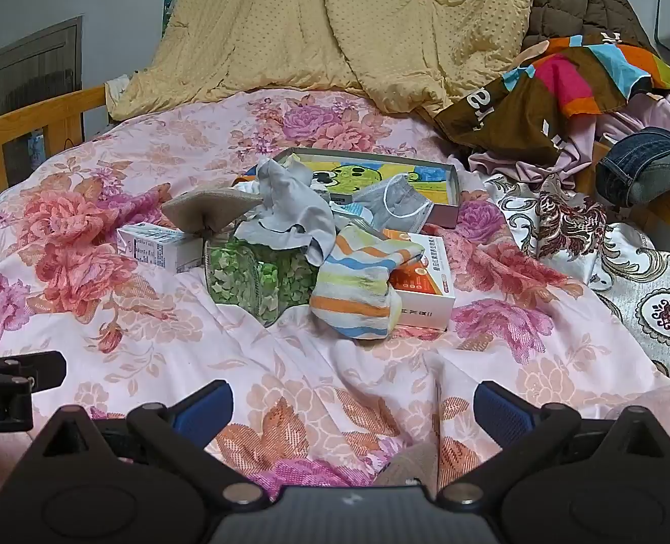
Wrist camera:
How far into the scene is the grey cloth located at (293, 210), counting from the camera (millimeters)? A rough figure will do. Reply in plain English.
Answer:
Roughly 382 millimeters from the viewpoint.
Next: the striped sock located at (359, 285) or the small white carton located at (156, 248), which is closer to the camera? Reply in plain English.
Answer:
Going with the striped sock.
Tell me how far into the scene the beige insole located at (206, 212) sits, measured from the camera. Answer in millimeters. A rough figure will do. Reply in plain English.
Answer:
The beige insole located at (206, 212) sits about 400 millimeters away.
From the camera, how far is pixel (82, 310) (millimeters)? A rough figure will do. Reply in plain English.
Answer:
Maybe 325 millimeters.
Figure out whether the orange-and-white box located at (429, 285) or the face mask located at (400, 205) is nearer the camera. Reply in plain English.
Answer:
The orange-and-white box is the nearer one.
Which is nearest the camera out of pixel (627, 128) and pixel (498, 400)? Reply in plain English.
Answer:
It's pixel (498, 400).
